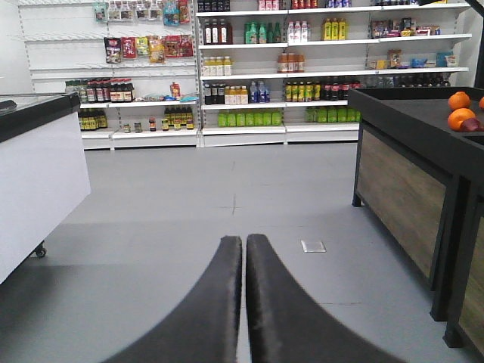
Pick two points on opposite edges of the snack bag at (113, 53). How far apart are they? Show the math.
Actual span ~ 25.0 cm
Endpoints: (113, 38), (113, 63)
Span in pixels = 63 - 38 = 25 px
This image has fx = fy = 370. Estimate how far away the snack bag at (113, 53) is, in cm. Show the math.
Distance = focal length * actual span / span in pixels = 370 * 25.0 / 25 = 370.0 cm
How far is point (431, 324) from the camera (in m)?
1.418
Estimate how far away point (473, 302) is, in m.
1.147
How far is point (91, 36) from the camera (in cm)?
394.1
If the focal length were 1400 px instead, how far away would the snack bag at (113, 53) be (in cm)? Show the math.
Distance = focal length * actual span / span in pixels = 1400 * 25.0 / 25 = 1400.0 cm
